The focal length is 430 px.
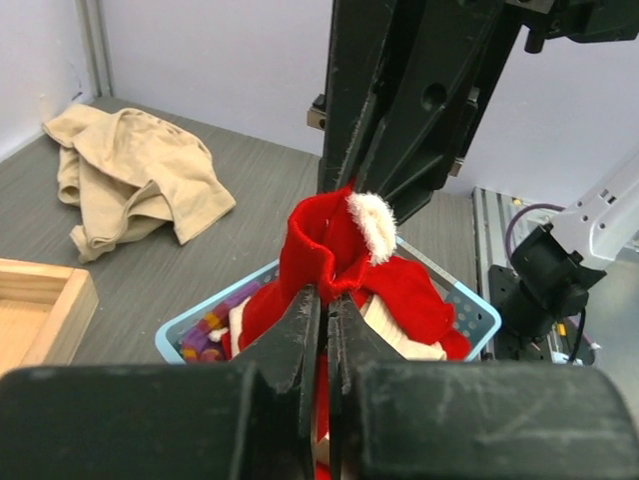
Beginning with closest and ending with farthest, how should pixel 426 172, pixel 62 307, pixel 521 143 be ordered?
pixel 426 172 → pixel 62 307 → pixel 521 143

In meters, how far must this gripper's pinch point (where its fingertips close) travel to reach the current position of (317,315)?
0.04

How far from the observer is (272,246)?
59.3cm

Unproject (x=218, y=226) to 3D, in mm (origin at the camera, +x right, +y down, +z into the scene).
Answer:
(-140, -19, 603)

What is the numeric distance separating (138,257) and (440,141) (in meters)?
0.46

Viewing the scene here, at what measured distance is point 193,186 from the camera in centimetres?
59.7

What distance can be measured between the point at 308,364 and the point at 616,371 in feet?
1.99

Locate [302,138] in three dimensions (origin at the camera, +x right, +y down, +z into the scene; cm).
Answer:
(-3.1, -18.4, 78.4)

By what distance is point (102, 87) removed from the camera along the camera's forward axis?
32.04 inches

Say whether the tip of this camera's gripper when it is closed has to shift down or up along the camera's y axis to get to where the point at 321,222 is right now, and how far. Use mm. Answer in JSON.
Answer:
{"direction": "up", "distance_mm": 25}

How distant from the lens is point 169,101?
2.667 ft

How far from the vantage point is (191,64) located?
75.6 cm

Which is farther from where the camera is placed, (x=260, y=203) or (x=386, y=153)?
(x=260, y=203)

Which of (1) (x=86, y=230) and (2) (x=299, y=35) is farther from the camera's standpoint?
(2) (x=299, y=35)

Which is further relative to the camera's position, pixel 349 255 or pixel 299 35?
pixel 299 35

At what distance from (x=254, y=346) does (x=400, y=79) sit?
11.2 centimetres

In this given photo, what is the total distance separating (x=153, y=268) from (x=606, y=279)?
67.0 cm

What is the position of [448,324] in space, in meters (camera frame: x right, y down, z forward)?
(0.126, 0.082, 0.418)

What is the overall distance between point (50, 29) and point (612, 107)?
87.5 centimetres

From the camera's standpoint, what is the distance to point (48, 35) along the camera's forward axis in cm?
67.5

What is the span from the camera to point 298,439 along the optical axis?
58 millimetres

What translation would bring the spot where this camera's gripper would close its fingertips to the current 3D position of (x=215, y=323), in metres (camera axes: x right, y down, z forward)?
(-0.101, 0.061, 0.265)

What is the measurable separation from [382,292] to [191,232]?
29.2 cm

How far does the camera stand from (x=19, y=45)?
2.060 feet

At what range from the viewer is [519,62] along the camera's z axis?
2.094ft

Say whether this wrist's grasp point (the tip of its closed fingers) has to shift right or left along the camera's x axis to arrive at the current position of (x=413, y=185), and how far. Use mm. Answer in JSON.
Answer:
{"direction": "right", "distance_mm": 41}

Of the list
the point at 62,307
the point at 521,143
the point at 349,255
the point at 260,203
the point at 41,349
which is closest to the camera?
the point at 349,255
